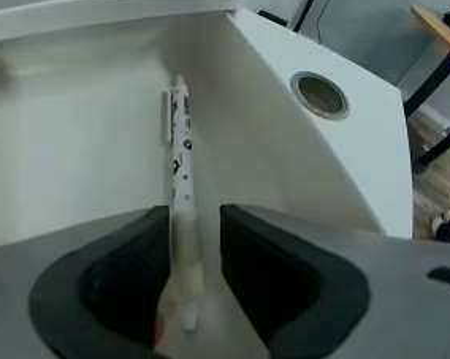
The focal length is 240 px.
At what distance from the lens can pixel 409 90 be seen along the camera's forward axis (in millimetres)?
1802

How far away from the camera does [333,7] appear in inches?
59.07

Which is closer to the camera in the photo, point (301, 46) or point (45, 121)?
point (45, 121)

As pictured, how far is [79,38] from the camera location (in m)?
0.112

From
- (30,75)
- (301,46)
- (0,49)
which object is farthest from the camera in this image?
(301,46)

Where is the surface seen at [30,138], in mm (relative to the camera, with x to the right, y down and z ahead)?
(-115, -16, 116)

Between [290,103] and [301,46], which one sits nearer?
[290,103]

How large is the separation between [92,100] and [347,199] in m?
0.155

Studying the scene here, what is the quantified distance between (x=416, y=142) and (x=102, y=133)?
212.2 centimetres

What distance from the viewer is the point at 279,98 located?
120mm

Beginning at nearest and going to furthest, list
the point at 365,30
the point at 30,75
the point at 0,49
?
the point at 0,49 → the point at 30,75 → the point at 365,30

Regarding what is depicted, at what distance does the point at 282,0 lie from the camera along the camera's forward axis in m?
1.600

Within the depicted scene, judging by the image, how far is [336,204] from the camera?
114 millimetres

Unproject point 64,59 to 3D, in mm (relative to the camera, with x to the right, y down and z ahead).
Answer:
(-104, -71, 119)

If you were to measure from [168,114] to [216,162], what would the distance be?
0.044 meters

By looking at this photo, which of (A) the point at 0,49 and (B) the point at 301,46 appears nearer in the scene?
(A) the point at 0,49

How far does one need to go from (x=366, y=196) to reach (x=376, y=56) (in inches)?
85.31

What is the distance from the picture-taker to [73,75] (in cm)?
13.0

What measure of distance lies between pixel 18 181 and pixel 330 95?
0.901 feet

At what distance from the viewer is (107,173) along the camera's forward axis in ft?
0.421

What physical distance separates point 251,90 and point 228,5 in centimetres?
5.6

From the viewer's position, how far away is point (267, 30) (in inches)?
10.59

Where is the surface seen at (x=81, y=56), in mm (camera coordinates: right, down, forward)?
(-94, -75, 123)
